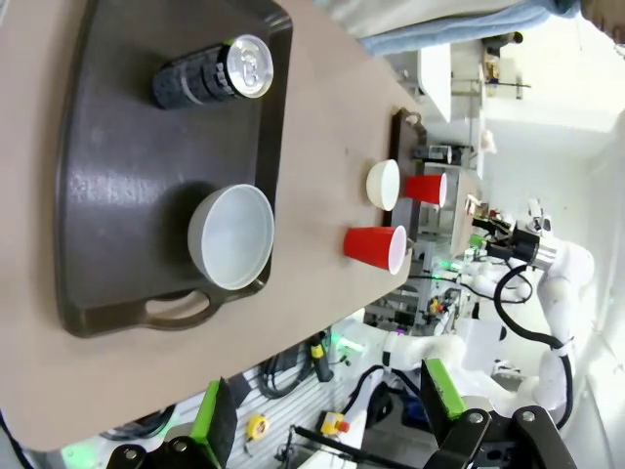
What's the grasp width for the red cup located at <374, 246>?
Approximately 7.5 cm.
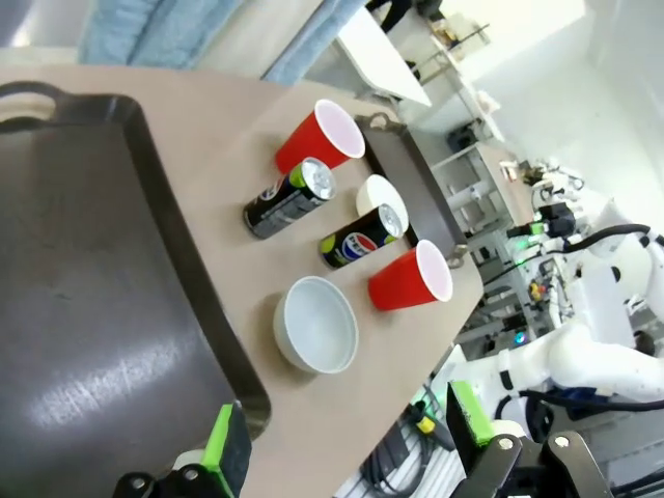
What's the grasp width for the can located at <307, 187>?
Approximately 4.7 cm.
